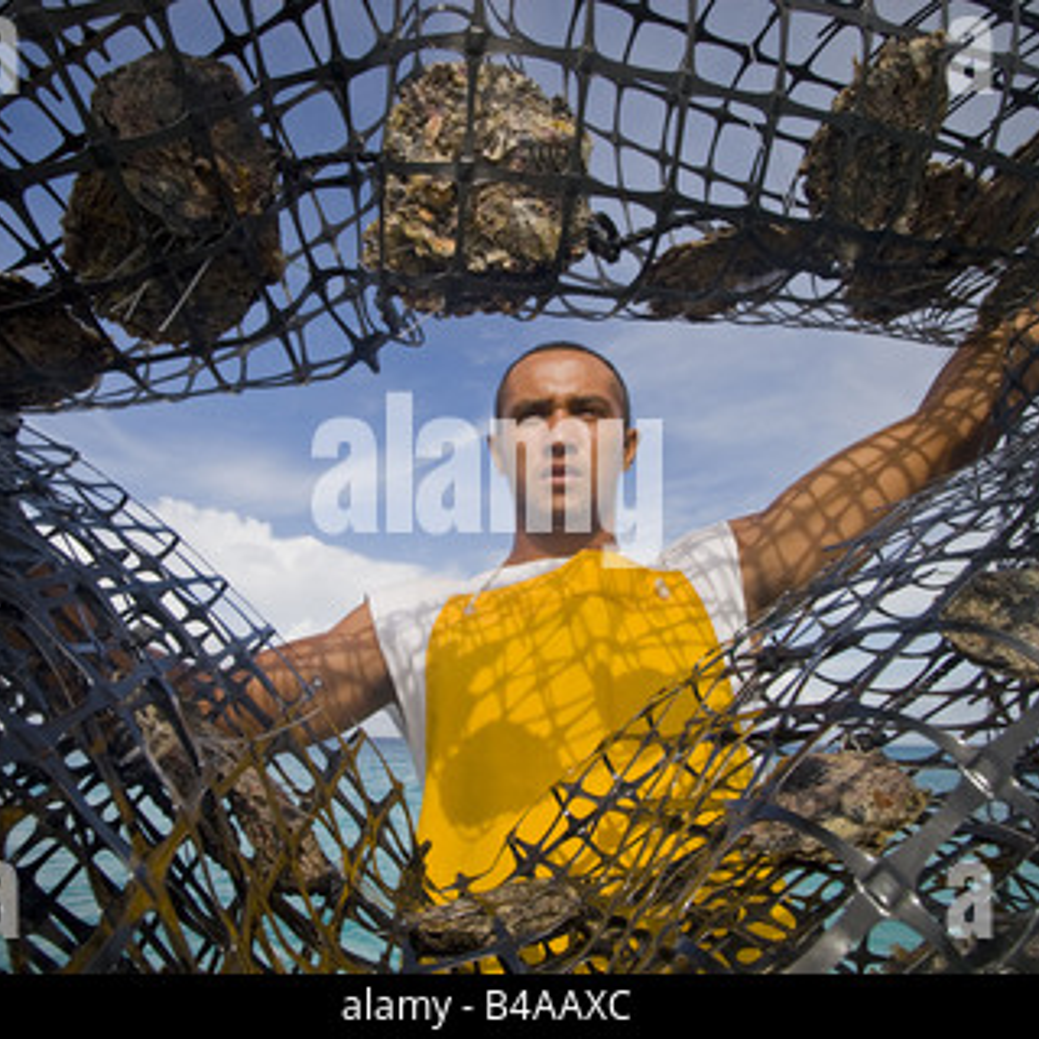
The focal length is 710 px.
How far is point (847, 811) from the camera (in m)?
0.442
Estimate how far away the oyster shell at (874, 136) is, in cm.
44.9
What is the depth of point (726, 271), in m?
0.531
